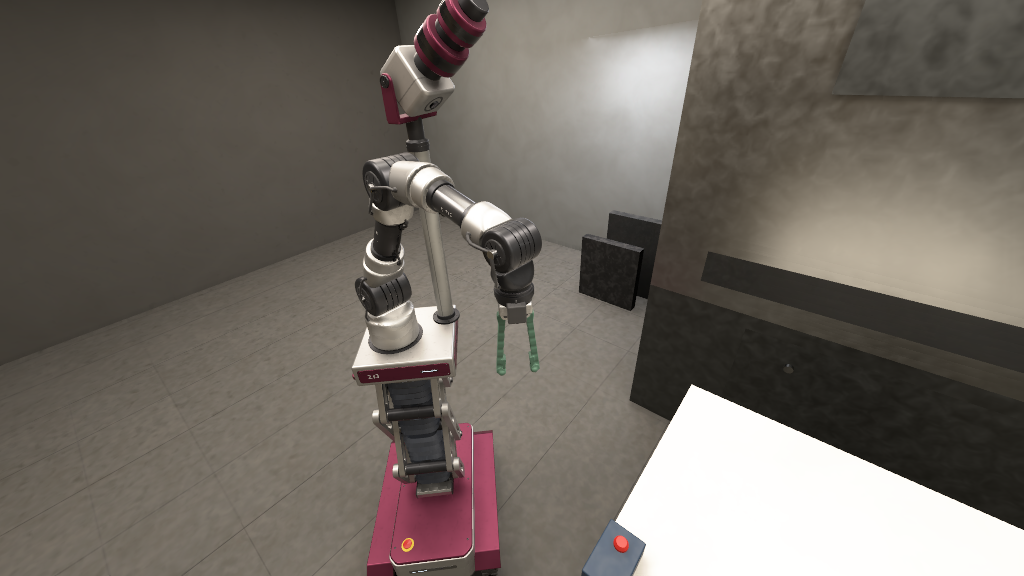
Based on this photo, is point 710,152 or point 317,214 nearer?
point 710,152

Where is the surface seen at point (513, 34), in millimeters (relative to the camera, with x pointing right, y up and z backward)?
(14, 2379, -3528)

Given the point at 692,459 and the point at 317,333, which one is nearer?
the point at 692,459

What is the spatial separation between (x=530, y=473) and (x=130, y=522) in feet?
6.47

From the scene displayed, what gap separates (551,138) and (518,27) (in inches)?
39.80

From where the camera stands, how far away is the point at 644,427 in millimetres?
2179

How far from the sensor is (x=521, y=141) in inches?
157.23

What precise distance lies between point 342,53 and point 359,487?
4239 millimetres

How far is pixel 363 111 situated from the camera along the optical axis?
14.411 ft

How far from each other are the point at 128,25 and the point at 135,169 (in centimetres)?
105.9

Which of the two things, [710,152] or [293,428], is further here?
[293,428]

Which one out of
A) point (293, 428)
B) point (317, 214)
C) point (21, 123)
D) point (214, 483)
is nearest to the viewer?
point (214, 483)

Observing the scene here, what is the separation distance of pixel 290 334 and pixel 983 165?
12.415ft

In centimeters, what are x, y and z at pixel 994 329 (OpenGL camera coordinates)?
(152.0, -13.1, -118.4)

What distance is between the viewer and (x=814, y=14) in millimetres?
1139

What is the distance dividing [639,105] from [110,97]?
4128 mm

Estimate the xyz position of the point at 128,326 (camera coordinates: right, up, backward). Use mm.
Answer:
(-3311, -332, -3245)

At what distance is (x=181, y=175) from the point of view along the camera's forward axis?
3334mm

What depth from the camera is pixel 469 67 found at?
4.01 m

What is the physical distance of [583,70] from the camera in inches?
128.24

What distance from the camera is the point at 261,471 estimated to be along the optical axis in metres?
2.04

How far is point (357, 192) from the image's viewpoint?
464.6 centimetres

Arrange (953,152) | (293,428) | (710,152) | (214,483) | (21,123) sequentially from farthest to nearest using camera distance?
(21,123) > (293,428) > (214,483) > (710,152) > (953,152)
